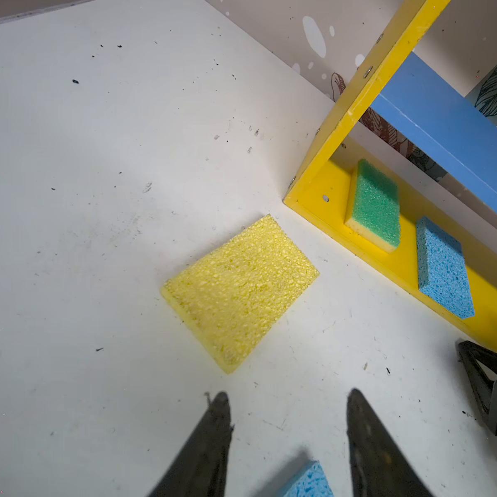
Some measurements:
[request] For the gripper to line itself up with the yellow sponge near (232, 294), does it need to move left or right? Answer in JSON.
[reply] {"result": "left"}
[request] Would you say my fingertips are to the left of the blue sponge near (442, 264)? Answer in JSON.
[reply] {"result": true}
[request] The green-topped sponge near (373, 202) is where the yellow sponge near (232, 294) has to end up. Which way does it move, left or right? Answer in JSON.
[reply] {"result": "right"}
